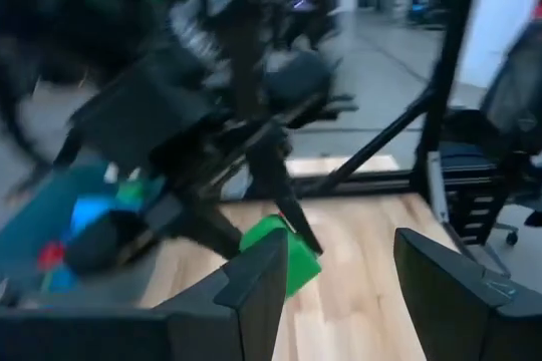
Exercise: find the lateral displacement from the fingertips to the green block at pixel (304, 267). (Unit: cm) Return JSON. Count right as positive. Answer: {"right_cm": -1.5}
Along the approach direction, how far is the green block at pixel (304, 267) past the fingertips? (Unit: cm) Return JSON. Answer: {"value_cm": 4.8}
